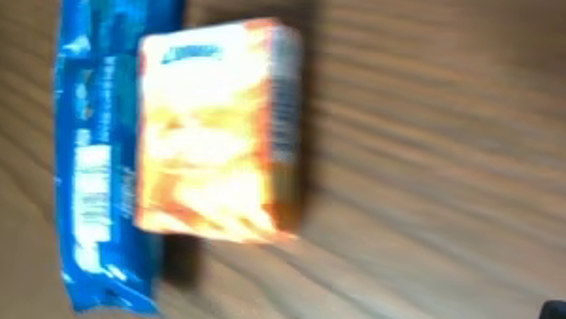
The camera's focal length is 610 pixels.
closest between pixel (357,67) and pixel (180,248) ... Pixel (357,67)
farther from camera (pixel (127,272) vs pixel (540,304)) ... Pixel (127,272)
pixel (514,131) observed depth ... 19cm
lens-to-pixel (355,112) distance ... 21cm
pixel (468,163) depth from viewpoint ... 20cm
